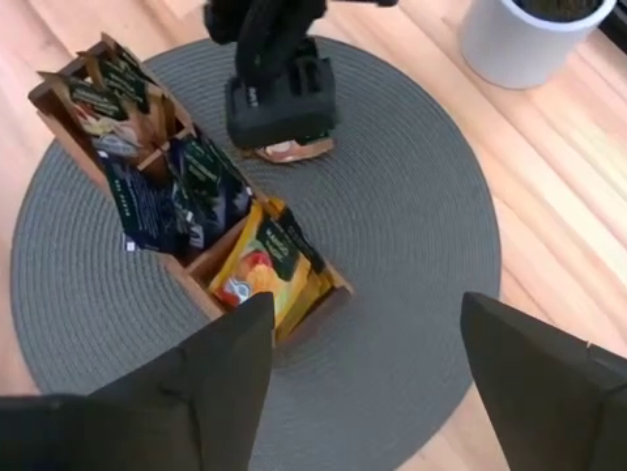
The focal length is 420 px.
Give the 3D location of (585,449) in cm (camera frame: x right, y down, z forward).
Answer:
(4.1, 3.2, 6.2)

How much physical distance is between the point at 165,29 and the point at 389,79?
20.0 cm

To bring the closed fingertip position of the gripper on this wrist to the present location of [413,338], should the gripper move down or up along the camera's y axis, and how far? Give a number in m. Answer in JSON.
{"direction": "down", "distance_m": 0.057}

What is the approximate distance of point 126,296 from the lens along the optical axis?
320 mm

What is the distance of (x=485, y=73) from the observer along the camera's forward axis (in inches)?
13.88

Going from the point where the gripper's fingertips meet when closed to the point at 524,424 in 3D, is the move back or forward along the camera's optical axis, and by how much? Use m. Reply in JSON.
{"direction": "back", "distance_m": 0.031}

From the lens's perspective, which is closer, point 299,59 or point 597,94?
point 299,59

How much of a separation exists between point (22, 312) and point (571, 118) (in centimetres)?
46.3

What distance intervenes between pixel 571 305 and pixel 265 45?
0.940 feet

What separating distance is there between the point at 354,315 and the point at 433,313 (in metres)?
0.059

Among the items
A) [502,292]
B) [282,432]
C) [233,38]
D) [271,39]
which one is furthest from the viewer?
[502,292]

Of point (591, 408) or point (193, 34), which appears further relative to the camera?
point (193, 34)

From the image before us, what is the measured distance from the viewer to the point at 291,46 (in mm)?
205

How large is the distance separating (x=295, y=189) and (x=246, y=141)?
127 mm

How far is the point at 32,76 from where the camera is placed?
36.5 centimetres

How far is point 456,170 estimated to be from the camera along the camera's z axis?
338mm

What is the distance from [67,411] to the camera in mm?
35

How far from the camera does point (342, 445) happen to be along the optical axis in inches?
11.53

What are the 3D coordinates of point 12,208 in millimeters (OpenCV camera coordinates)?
(-234, -21, 338)

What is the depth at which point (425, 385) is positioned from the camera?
301mm

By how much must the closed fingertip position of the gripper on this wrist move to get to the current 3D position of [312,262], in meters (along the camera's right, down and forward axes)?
(-0.015, -0.003, 0.148)

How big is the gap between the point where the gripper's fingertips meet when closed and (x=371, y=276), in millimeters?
213

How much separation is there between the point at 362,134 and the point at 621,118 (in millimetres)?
225

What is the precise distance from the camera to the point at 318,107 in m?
0.203

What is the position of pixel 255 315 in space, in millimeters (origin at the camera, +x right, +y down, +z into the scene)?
(-12, 17, 88)

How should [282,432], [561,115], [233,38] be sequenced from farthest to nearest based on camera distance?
[561,115] → [282,432] → [233,38]

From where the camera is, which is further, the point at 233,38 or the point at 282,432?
the point at 282,432
